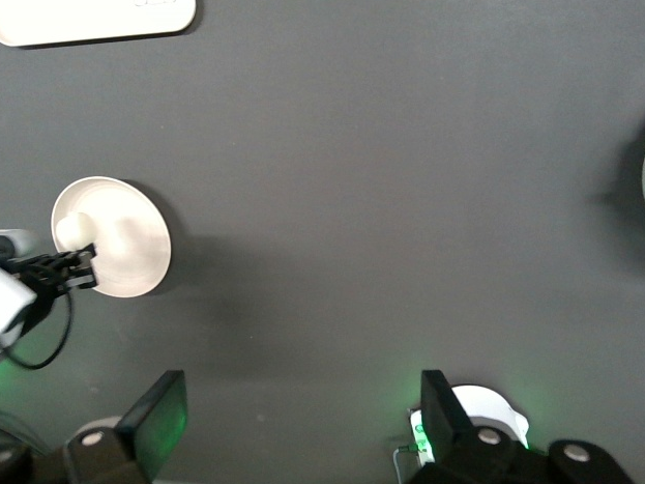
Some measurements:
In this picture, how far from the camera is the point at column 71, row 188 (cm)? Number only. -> 60.3
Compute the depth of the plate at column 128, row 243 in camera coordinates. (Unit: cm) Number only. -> 64.1
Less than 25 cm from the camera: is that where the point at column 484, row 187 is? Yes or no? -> No
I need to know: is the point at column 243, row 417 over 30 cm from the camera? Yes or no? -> Yes
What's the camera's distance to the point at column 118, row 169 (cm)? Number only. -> 61.2
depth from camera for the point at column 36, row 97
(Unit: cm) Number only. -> 59.3
